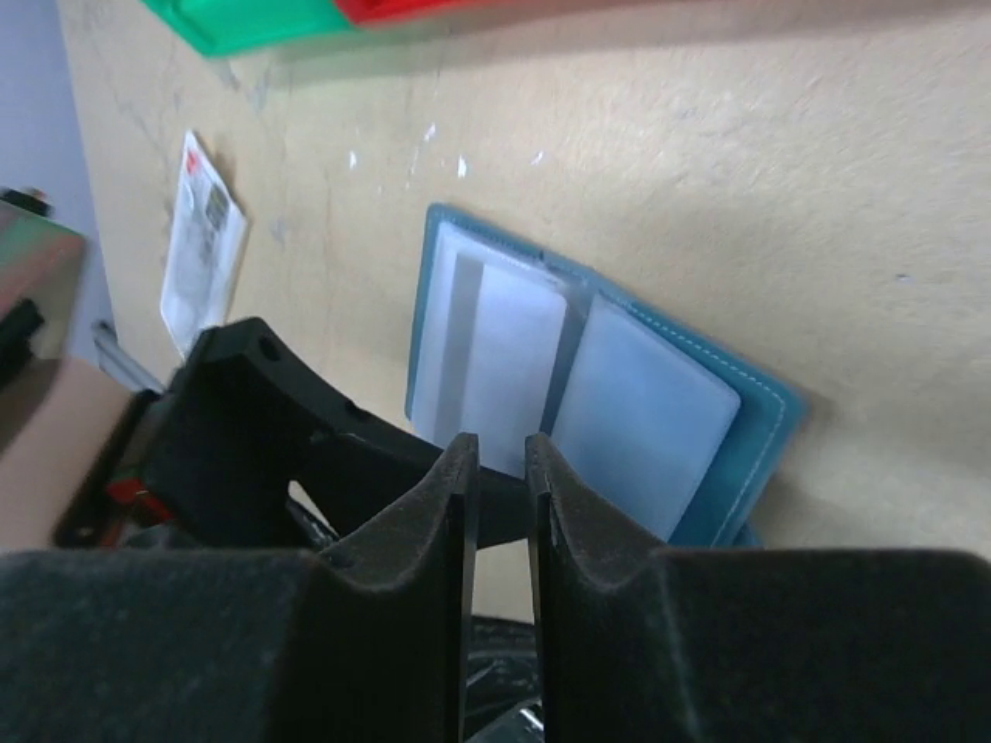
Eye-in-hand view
From fingertips to the small blue bifold wallet, what's the distance? Roughly is fine. Use a full sentence.
The small blue bifold wallet sits 3 inches from the gripper's fingertips.
